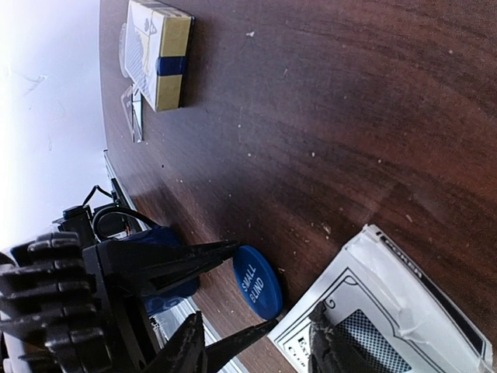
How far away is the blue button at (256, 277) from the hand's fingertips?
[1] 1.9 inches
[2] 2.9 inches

1

